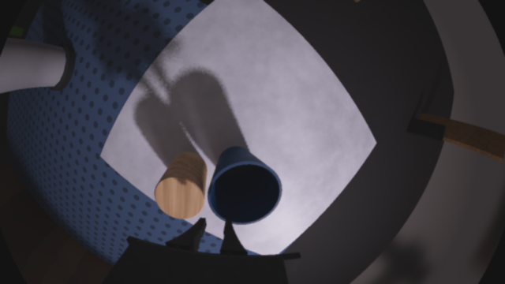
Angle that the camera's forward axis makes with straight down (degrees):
18 degrees
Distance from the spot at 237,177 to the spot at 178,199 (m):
0.110 meters
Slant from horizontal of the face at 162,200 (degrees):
0 degrees
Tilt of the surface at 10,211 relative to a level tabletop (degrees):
90 degrees
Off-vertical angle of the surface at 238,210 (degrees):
7 degrees
